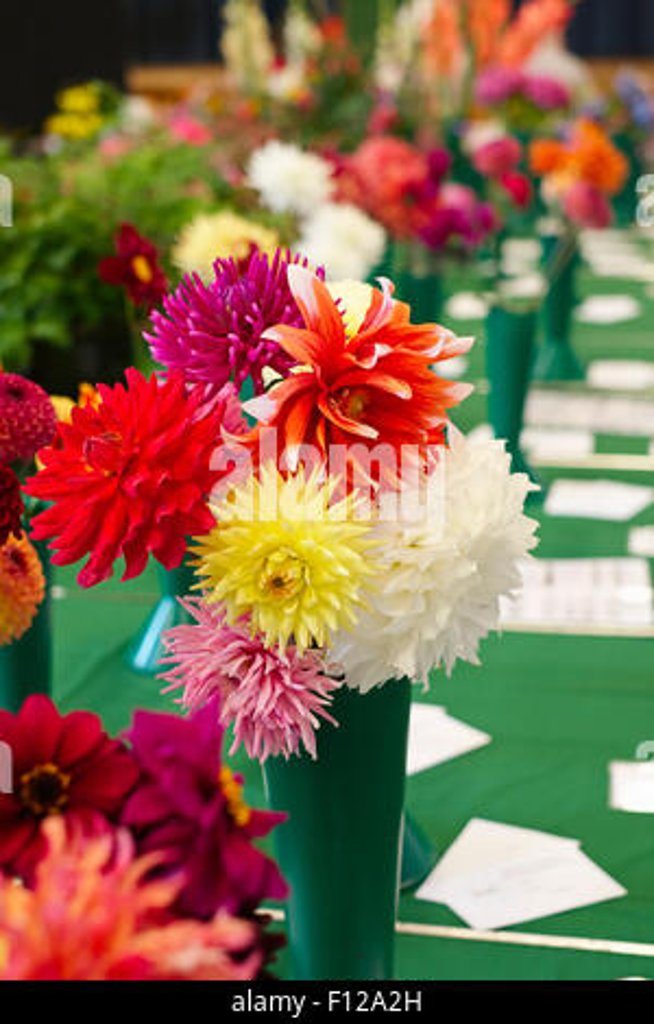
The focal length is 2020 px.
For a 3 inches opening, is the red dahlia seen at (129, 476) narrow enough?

no

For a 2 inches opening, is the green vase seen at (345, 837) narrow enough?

no

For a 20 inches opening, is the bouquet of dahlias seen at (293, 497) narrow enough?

yes

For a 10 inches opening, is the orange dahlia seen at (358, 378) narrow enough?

yes

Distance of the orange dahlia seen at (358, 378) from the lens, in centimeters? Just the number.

123.0

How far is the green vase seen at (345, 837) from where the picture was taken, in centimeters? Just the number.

133.6

